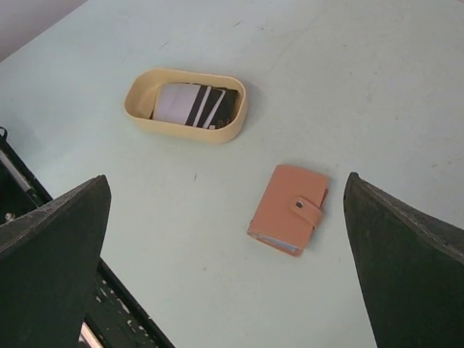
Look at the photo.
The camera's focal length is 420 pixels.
Depth-wise, the card holder at pixel (287,217) or the tan tray at pixel (140,101): which comes first?
Answer:
card holder
What's the minimum gripper opening that fits around the card holder at pixel (287,217) (inches)? A rough figure will do. Just the number.
Answer:
3
If I drew a straight line from the card holder at pixel (287,217) to the tan tray at pixel (140,101), how long would it be (inches)? A rough figure will do. Just the number.
Answer:
12
